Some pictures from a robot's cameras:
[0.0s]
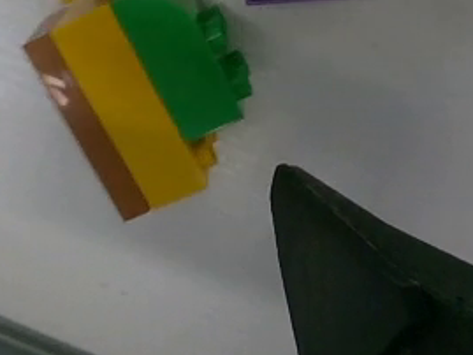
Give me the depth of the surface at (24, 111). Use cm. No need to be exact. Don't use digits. Twenty-three centimetres
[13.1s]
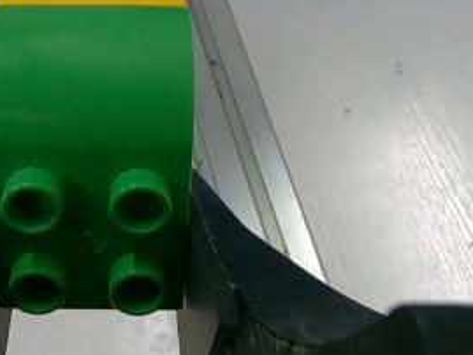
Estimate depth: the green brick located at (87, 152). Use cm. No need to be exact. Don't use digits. Ten centimetres
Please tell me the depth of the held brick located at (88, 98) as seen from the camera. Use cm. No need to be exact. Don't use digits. Ten centimetres
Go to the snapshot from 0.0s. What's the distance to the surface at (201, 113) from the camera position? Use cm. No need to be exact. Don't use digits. Twenty centimetres
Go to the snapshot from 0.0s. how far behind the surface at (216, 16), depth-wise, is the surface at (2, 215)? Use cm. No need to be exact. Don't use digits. Five centimetres
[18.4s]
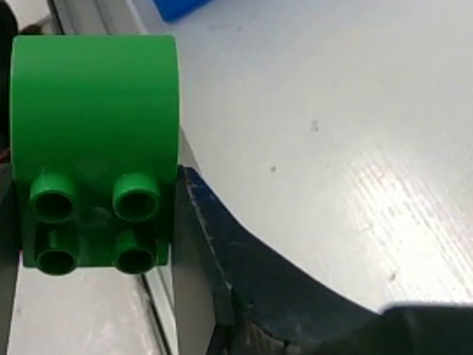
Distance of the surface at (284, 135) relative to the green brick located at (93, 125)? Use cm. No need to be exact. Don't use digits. Thirty-six centimetres
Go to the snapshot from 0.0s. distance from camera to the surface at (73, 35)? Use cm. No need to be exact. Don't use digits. Nineteen centimetres
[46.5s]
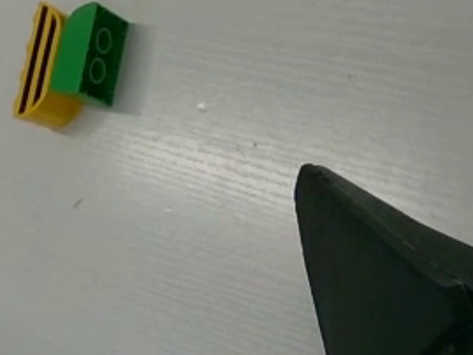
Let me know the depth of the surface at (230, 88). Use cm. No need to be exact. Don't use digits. Thirty-three centimetres
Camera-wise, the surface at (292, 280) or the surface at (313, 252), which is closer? The surface at (313, 252)
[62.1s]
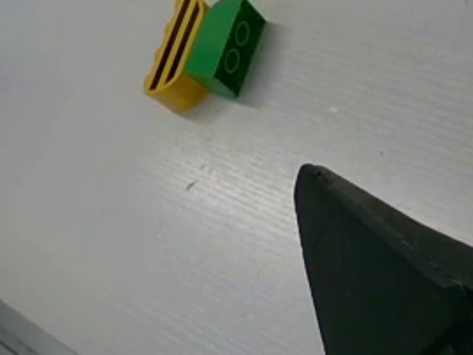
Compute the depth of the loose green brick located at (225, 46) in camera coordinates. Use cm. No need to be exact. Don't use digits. Thirty-five centimetres
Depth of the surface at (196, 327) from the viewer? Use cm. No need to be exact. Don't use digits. Thirty-five centimetres
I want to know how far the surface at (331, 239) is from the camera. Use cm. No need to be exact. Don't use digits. Thirteen centimetres
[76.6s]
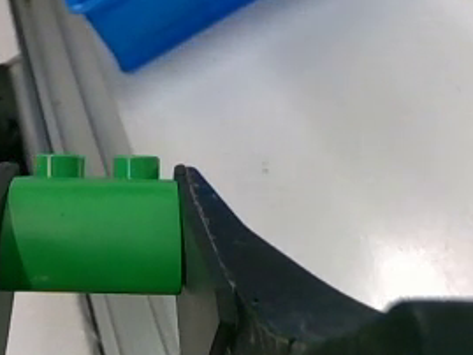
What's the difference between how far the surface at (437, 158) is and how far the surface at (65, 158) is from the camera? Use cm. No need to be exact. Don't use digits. Thirty centimetres
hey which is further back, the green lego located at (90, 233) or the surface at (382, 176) The surface at (382, 176)
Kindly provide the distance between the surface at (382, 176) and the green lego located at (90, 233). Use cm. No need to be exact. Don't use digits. Thirty-four centimetres
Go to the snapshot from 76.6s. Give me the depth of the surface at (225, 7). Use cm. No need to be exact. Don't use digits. Fifty-six centimetres
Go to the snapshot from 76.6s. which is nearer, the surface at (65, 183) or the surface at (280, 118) The surface at (65, 183)
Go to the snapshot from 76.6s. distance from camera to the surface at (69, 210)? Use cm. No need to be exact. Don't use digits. Twelve centimetres
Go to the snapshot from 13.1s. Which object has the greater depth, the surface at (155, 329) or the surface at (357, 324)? The surface at (155, 329)
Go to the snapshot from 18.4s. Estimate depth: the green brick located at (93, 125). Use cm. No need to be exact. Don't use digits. Twelve centimetres
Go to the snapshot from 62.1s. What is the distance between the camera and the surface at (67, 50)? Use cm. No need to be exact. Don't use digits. Forty-four centimetres
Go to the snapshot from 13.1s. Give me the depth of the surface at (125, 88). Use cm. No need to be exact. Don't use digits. Ten centimetres
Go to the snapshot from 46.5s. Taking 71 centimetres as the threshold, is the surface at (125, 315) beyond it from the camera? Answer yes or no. No
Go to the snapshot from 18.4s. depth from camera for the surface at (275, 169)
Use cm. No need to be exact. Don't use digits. Forty-seven centimetres
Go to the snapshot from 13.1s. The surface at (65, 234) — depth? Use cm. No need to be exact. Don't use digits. Eleven centimetres
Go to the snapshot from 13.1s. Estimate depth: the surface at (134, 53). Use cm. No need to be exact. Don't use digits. Ten centimetres
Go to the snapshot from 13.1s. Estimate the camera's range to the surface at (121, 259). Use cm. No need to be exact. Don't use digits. Eleven centimetres
